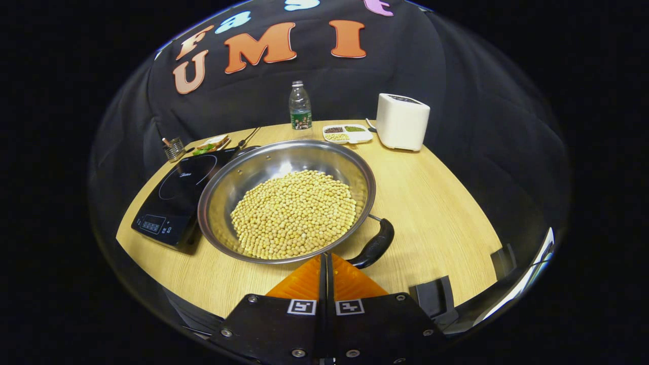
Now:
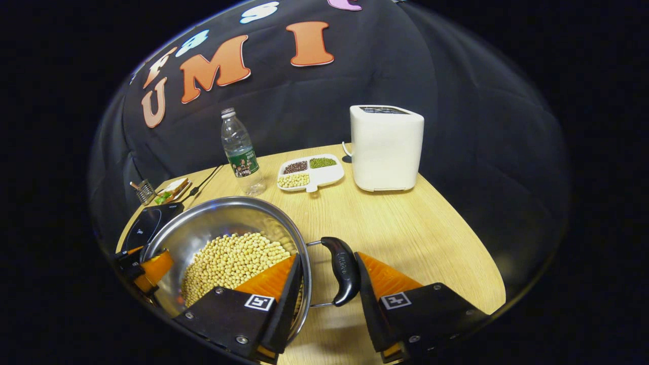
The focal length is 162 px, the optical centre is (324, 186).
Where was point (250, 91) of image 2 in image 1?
[293, 70]
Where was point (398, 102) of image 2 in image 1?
[413, 94]
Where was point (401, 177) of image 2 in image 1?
[413, 142]
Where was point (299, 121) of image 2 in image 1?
[332, 99]
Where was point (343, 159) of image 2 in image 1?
[368, 129]
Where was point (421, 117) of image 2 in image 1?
[428, 108]
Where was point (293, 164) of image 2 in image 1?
[331, 128]
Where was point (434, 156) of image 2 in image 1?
[436, 141]
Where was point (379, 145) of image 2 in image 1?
[401, 119]
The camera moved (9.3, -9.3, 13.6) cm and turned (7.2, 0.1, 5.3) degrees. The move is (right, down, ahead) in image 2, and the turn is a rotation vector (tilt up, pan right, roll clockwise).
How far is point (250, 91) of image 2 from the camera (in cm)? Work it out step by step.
Same point in image 1: (293, 70)
Lens distortion: too large to triangulate
Depth ~ 46.6 cm
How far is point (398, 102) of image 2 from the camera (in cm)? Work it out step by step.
Same point in image 1: (413, 94)
Lens distortion: too large to triangulate
Depth ~ 52.2 cm
